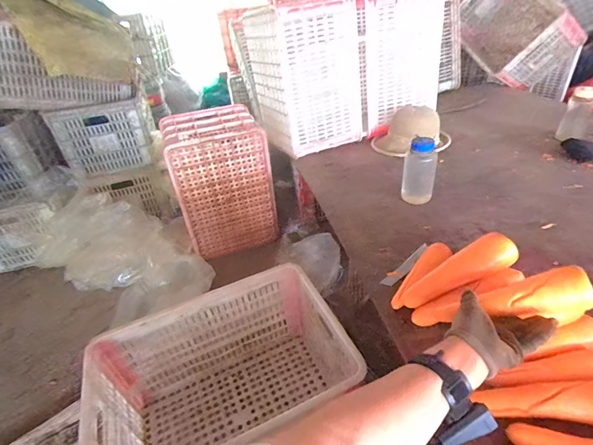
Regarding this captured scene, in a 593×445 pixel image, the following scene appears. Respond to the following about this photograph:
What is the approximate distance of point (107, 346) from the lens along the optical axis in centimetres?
76.0

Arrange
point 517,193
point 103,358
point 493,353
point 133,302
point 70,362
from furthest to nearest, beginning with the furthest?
point 133,302 → point 70,362 → point 517,193 → point 103,358 → point 493,353

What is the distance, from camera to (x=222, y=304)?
2.780ft

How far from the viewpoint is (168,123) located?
1212 millimetres

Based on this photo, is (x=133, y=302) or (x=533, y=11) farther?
(x=533, y=11)

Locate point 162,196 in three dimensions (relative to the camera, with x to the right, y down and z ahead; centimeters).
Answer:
(-60.7, -11.8, 155.5)

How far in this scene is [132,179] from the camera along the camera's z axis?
4.727 feet

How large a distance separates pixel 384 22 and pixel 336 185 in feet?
1.899

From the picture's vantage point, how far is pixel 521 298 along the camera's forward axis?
0.502 metres

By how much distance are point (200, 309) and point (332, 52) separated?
0.916m

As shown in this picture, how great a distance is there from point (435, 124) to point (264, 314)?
2.875 feet

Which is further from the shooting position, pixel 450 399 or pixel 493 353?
pixel 493 353

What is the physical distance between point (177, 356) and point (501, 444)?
72.3 centimetres

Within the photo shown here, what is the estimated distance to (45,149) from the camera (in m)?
1.258

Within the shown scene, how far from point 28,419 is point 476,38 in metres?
2.427

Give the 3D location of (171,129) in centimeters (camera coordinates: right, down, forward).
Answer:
(-42.9, -31.9, 117.4)

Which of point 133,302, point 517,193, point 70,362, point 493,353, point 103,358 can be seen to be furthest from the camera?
point 133,302

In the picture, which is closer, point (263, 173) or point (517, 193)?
point (517, 193)

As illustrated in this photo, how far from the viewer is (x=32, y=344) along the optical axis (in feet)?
3.635

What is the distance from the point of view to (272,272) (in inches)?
33.95

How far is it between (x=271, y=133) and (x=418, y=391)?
124.2 centimetres

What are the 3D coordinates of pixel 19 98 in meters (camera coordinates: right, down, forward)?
(-0.984, -0.439, 1.214)

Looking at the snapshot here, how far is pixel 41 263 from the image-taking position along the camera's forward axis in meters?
1.309
